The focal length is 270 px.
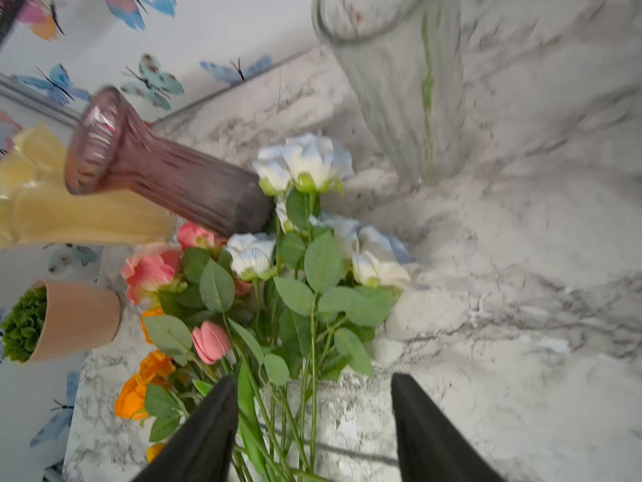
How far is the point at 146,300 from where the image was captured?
1.096 ft

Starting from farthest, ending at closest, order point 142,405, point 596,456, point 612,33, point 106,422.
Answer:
1. point 106,422
2. point 142,405
3. point 612,33
4. point 596,456

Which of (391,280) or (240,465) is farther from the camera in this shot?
(240,465)

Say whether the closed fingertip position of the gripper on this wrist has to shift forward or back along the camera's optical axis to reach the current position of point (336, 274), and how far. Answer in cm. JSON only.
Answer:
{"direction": "forward", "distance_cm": 17.1}

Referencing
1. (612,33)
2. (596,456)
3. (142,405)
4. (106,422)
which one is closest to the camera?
(596,456)

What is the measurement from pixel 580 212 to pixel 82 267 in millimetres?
914

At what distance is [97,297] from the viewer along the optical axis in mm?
500

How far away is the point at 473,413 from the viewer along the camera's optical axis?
24.7 centimetres

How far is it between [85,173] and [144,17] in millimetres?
331

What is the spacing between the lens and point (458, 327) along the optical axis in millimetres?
264

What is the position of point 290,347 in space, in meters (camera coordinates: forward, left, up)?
(0.296, 0.034, -0.109)

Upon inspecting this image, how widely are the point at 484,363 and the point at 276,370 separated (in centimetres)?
19.9

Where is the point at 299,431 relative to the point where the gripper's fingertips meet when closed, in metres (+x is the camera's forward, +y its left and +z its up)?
(0.214, 0.021, -0.153)

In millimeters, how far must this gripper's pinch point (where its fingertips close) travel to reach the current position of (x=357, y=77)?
166

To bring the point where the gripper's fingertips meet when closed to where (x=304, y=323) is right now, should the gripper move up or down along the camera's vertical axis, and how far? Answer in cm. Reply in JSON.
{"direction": "down", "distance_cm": 3.5}

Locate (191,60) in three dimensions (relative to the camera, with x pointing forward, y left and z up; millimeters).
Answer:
(482, 239, 310)

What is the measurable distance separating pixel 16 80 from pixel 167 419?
707mm

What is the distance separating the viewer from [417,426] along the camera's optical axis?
0.08 metres

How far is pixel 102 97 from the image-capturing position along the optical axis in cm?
23.7

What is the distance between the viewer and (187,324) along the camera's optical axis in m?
0.32

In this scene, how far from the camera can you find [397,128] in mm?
207

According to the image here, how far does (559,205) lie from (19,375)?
3.077 feet

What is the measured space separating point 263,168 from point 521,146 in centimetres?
26.8

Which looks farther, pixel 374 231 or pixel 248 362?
pixel 248 362

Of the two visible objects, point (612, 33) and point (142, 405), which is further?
point (142, 405)

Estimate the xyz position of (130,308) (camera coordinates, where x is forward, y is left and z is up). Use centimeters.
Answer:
(52.3, 38.5, -12.7)

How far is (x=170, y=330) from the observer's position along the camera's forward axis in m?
0.31
